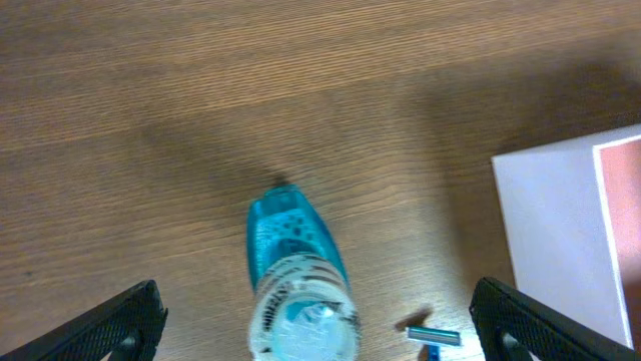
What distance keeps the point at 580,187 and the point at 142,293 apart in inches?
9.22

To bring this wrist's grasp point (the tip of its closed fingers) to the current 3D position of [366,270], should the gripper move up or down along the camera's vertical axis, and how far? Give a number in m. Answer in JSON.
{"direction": "down", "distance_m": 0.040}

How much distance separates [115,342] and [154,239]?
19.9cm

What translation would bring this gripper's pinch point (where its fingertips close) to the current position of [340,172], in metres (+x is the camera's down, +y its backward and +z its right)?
(-0.041, -0.175, 0.017)

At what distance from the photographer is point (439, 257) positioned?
0.277 meters

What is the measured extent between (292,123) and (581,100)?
10.22 inches

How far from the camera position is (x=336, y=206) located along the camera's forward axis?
27.0 centimetres

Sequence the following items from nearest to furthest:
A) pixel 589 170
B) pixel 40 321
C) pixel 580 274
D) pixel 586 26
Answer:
pixel 589 170, pixel 580 274, pixel 40 321, pixel 586 26

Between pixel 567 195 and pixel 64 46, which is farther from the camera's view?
pixel 64 46

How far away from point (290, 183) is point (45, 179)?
7.40 inches

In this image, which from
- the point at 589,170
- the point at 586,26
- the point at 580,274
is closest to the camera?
the point at 589,170

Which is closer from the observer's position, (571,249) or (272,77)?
(571,249)

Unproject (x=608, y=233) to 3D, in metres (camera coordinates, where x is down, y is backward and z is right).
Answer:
(0.030, -0.187, 0.167)

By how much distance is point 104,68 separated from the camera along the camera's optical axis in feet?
0.826

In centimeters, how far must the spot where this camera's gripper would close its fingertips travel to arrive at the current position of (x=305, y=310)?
0.7

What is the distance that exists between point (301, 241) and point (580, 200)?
181 millimetres

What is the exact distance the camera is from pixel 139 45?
0.835 ft

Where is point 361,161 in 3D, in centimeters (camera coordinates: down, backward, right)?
(-1.6, -27.2, 3.3)

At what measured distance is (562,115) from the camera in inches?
11.33

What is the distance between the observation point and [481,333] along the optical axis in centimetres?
9.1

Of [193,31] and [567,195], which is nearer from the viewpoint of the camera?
[567,195]

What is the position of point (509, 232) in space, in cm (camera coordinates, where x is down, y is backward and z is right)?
(4.3, -27.6, 16.1)

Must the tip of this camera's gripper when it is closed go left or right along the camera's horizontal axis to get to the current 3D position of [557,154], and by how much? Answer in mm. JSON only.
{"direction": "right", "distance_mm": 152}

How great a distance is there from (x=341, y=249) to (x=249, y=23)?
0.199 meters

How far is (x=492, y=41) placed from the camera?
282 mm

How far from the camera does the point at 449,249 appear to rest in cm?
27.8

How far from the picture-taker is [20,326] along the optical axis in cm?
24.4
